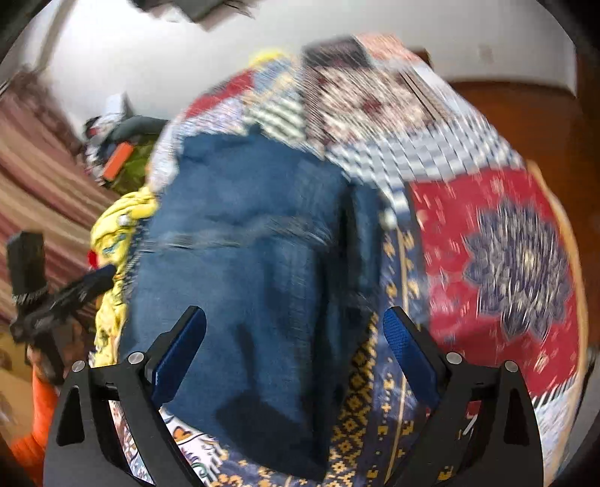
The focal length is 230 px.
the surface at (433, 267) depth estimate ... 150 mm.
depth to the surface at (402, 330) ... 87 mm.
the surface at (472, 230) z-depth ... 143 mm.
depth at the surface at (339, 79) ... 339 mm.
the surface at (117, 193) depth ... 1446 mm.
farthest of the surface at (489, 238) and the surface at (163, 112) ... The surface at (163, 112).
